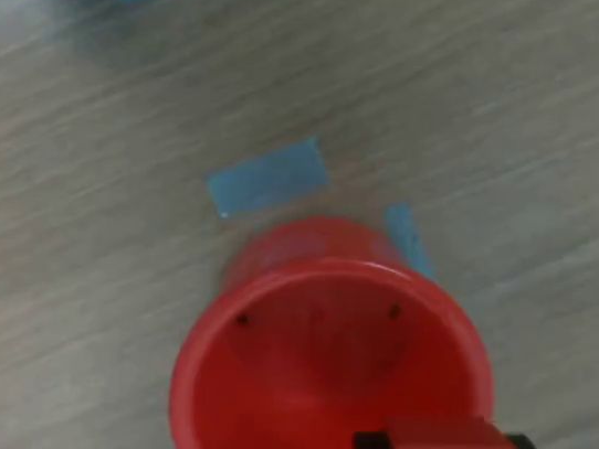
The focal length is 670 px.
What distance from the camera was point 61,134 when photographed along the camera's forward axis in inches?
9.74

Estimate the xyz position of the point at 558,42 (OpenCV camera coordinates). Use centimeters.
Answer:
(9.3, -6.5, 24.5)

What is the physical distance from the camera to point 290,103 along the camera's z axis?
0.810ft

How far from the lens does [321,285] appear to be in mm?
261

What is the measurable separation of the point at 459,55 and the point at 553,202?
0.068m

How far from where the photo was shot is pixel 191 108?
24.6cm

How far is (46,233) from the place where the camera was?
25.7 centimetres

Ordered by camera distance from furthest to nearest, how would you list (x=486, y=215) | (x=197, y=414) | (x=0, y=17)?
(x=486, y=215), (x=0, y=17), (x=197, y=414)

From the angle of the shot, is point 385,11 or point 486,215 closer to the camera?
point 385,11

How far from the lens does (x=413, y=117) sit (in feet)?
0.820

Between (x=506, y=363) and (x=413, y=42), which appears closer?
(x=413, y=42)

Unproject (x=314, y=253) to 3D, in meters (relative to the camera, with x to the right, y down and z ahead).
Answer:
(0.004, 0.009, 0.200)

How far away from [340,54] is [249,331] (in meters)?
0.111

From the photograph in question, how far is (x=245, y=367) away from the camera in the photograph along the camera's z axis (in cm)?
26.7

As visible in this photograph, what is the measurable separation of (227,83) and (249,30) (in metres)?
0.020

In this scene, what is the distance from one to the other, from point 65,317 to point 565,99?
0.207 metres

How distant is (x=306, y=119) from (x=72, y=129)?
0.278ft

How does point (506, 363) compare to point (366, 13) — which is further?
point (506, 363)

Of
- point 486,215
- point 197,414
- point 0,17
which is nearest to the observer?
point 197,414

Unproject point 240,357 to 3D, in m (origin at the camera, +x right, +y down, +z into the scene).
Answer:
(-0.023, 0.053, 0.267)

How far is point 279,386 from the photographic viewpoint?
27.1cm

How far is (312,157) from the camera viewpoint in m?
0.252

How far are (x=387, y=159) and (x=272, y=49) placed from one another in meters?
0.058
